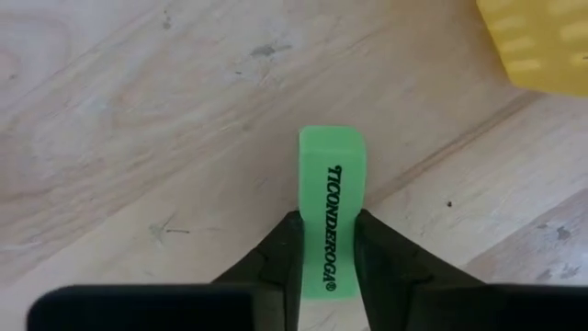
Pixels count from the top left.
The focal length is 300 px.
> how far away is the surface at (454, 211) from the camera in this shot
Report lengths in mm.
About 101 mm from the camera.
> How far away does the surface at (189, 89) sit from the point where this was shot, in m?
Roughly 0.094 m from the viewpoint.
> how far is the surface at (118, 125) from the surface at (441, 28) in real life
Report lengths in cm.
10.6 cm or so.
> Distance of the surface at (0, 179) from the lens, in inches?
I'd say 3.8 in.
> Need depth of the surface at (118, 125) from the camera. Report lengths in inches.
The depth is 3.8 in.
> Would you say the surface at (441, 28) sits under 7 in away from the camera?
yes
